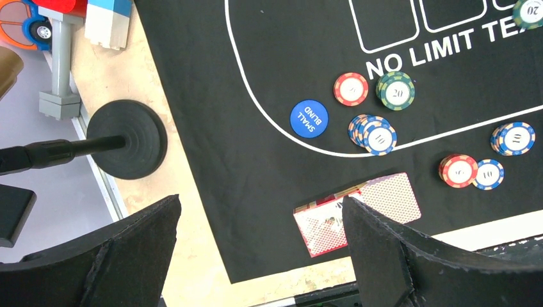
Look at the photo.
- To grasp the blue disc @ (310, 113), what opening width is needed (millimetres)?
- 48 millimeters.
- Tell me the distance from the viewpoint to the blue disc @ (310, 113). Use millimetres.
- 353 millimeters.
